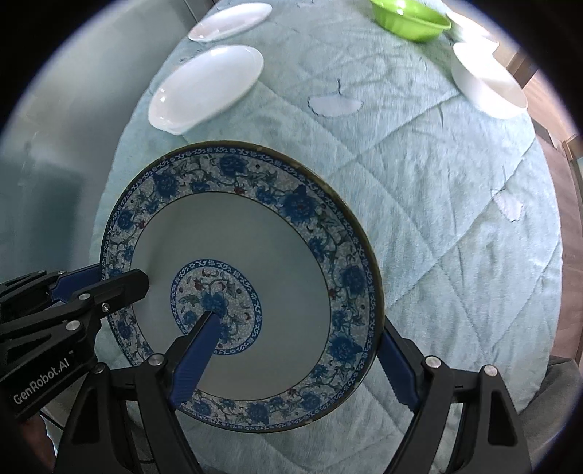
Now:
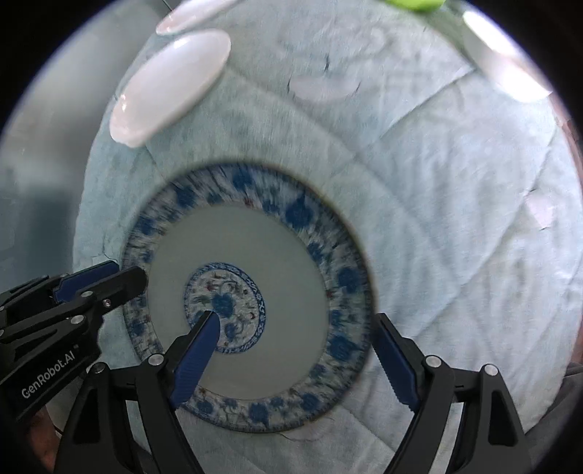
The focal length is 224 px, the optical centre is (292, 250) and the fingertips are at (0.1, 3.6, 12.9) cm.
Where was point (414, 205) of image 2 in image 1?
[399, 194]
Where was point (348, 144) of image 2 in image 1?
[351, 148]
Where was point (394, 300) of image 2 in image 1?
[384, 262]
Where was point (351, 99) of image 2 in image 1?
[356, 115]
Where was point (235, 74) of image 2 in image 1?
[265, 87]
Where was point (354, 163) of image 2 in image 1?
[355, 162]
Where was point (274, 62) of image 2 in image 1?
[297, 81]
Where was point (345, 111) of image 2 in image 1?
[351, 124]
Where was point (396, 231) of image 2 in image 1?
[385, 211]
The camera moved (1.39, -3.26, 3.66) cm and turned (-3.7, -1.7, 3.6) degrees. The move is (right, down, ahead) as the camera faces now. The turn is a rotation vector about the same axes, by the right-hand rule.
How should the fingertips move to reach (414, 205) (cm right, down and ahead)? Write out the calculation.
In image 1: (399, 194)
Lens distortion: too large to triangulate
Estimated depth ≈ 11.2 cm
Right of the camera ≈ 7.0 cm
Down from the camera ≈ -2.5 cm
Offset = (right, down, depth) − fingertips = (7.0, -2.5, 11.2) − (0.1, 3.6, 12.9) = (6.9, -6.1, -1.7) cm
Would the fingertips close on that exact spot? no
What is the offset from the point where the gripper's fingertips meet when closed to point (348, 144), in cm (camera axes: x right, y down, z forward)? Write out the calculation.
In image 1: (351, 148)
Lens distortion: too large to triangulate
Estimated depth ≈ 12.0 cm
Right of the camera ≈ 3.4 cm
Down from the camera ≈ -6.3 cm
Offset = (right, down, depth) − fingertips = (3.4, -6.3, 12.0) − (0.1, 3.6, 12.9) = (3.3, -9.9, -0.9) cm
Would the fingertips close on that exact spot? no
